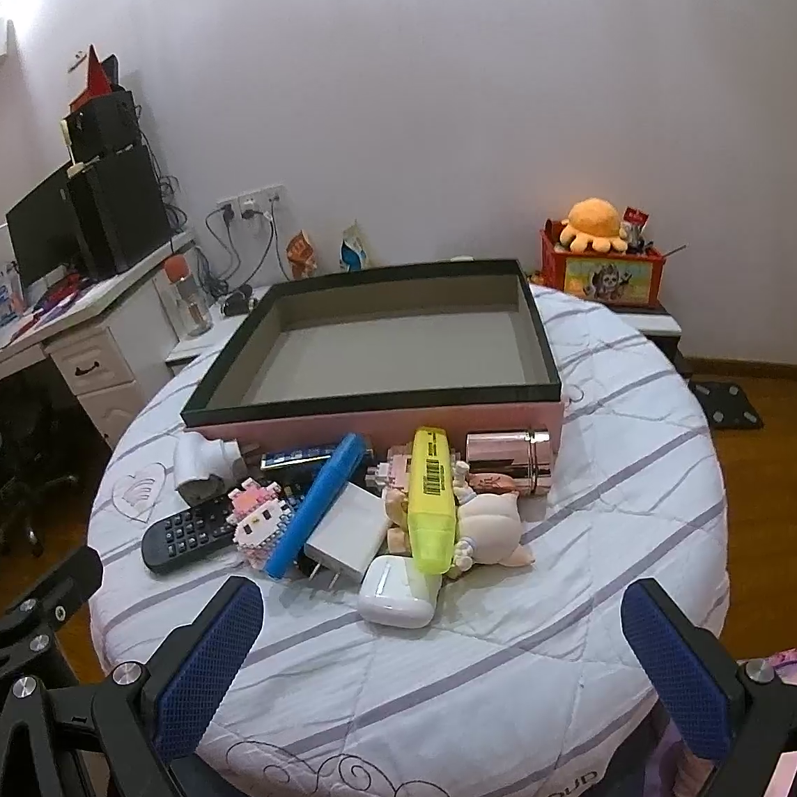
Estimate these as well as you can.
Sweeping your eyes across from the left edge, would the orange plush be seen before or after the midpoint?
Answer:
After
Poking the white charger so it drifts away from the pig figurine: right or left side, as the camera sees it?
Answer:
Right
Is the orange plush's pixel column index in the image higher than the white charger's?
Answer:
Yes
